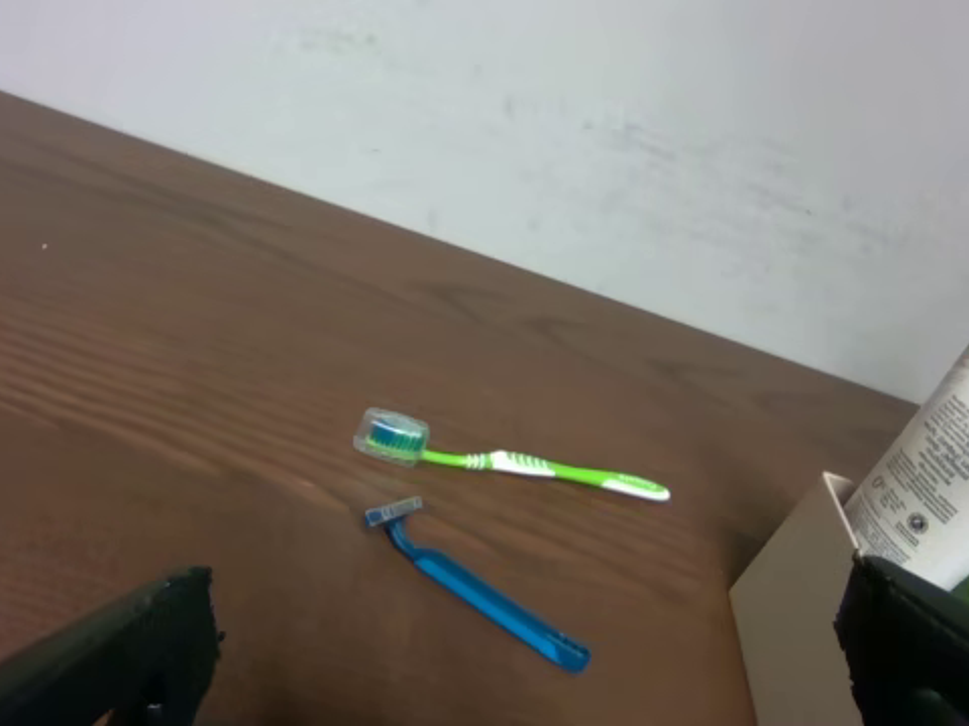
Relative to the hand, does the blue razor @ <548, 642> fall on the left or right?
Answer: right
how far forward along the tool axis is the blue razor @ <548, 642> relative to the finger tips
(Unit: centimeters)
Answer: 12.9
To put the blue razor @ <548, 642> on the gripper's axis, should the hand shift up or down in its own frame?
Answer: down
